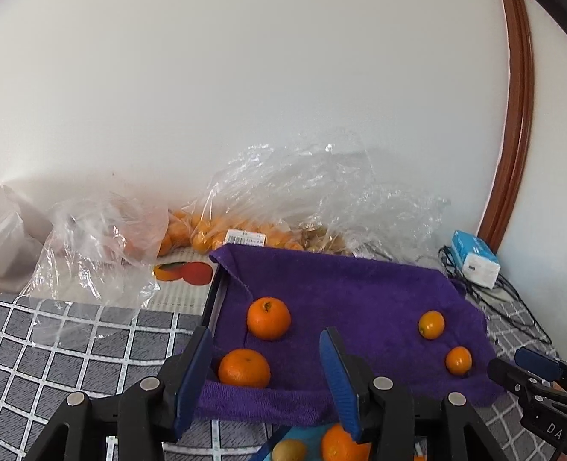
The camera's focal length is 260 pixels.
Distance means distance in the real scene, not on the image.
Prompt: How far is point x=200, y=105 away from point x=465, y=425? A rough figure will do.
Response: 46 centimetres

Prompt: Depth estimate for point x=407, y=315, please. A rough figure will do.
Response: 30 centimetres

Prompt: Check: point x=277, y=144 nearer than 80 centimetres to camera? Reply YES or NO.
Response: YES

